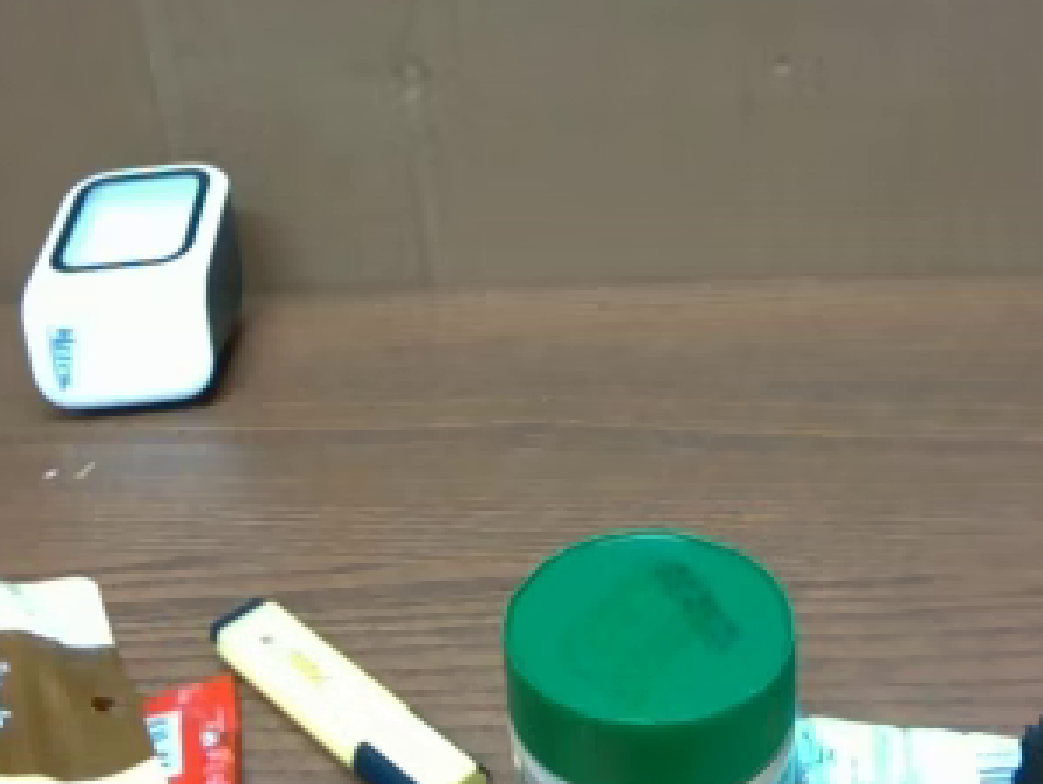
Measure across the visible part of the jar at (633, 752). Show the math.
Actual span ~ 5.8 cm
Endpoints: (516, 752), (789, 752)
Span in the image = 789 - 516 = 273 px
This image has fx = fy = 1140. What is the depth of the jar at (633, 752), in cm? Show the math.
Depth = focal length * actual span / span in the image = 1140 * 5.8 / 273 = 24.2 cm
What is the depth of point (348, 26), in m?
0.60
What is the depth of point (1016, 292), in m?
0.57
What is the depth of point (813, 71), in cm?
56.5
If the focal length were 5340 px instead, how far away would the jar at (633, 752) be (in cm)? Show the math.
Depth = focal length * actual span / span in the image = 5340 * 5.8 / 273 = 113.5 cm
